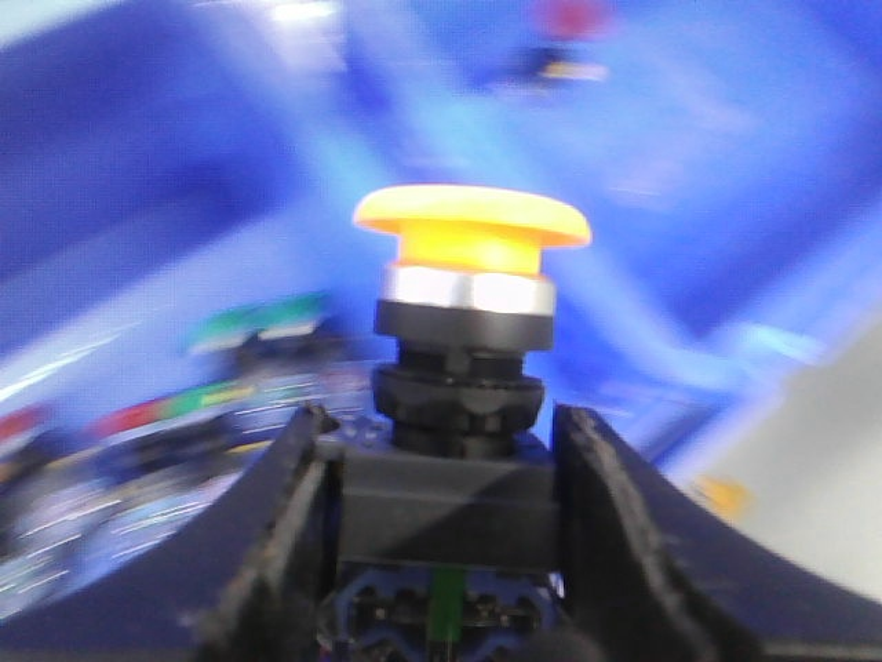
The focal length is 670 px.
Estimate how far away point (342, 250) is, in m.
0.343
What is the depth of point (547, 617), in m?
0.093
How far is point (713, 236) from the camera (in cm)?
49.2
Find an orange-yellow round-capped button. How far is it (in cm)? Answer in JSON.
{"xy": [476, 228], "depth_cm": 9.6}
